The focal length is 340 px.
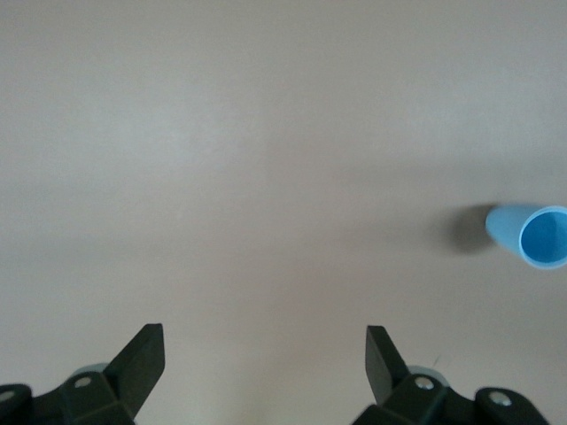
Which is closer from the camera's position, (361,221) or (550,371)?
(361,221)

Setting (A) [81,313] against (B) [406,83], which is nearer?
(B) [406,83]

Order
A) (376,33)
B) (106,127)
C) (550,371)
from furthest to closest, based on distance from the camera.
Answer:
(550,371), (106,127), (376,33)

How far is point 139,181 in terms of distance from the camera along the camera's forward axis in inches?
20.97

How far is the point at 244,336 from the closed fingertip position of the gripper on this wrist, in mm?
441

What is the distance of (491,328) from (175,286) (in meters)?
0.527

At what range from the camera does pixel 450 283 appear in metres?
0.551

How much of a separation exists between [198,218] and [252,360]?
26.1 cm

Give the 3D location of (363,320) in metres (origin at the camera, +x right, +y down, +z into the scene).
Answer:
(0.128, 0.173, 0.567)

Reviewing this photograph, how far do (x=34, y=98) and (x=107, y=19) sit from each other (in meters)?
0.163

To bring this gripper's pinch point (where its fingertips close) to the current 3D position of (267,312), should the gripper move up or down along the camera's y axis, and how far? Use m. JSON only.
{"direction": "down", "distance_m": 0.097}

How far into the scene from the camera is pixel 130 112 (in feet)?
1.683

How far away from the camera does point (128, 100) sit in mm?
510

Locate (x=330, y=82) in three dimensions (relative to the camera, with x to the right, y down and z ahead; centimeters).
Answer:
(6.5, -19.4, 49.8)

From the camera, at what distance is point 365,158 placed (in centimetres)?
51.7

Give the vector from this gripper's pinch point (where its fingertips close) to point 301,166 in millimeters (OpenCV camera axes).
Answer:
(34, -139, 358)

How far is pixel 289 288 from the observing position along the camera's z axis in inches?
22.03

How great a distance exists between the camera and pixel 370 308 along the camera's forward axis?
1.846ft

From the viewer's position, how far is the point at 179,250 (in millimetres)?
552

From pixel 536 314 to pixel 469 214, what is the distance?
8.20 inches

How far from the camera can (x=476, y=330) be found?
56.6cm

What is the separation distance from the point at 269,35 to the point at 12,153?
0.435 metres

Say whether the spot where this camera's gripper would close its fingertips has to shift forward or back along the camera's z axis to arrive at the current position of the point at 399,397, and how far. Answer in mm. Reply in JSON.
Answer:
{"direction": "back", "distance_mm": 64}

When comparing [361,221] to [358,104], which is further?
[361,221]

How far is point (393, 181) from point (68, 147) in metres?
0.502

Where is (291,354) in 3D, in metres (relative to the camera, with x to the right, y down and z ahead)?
(0.010, 0.235, 0.583)

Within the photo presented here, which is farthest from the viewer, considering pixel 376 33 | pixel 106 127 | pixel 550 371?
pixel 550 371
